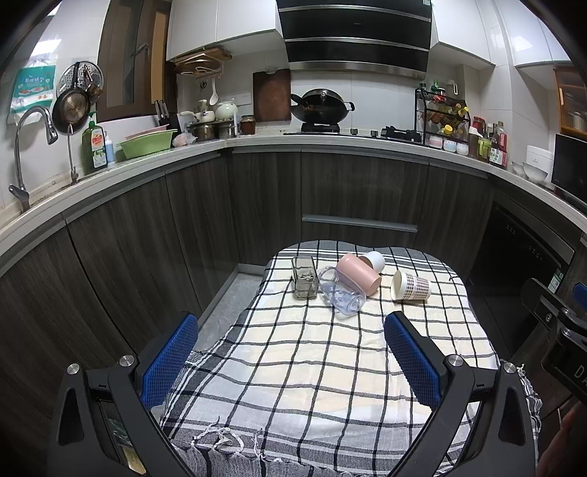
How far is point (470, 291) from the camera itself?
37.61 inches

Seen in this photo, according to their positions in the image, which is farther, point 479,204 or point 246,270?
point 246,270

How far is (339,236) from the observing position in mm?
1122

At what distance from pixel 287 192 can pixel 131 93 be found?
1140mm

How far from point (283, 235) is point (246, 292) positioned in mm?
395

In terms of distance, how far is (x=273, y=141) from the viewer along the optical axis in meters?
0.940

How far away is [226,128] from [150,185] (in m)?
0.957

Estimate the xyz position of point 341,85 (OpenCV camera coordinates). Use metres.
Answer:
(0.335, -1.086, 1.184)

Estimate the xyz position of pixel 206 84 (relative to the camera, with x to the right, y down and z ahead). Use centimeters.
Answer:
(-61.8, -119.8, 124.3)

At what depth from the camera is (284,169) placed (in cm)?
101.4

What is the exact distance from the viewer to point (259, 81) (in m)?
1.249

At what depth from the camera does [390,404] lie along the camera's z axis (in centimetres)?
28.2

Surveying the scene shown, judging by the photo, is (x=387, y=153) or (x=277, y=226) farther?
(x=277, y=226)

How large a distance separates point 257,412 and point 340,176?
0.948m

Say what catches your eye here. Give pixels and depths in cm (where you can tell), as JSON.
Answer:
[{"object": "pink cup", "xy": [358, 273], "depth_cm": 52.0}, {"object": "clear plastic cup", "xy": [341, 295]}, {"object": "grey square glass", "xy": [304, 280]}, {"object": "checked cloth", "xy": [311, 367], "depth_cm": 36.5}, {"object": "checked paper cup", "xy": [411, 286], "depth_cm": 47.2}, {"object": "white cup", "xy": [374, 260], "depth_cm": 56.5}]

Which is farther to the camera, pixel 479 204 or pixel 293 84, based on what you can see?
pixel 293 84

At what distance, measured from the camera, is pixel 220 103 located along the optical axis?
1.243m

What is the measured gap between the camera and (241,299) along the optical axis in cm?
121.9
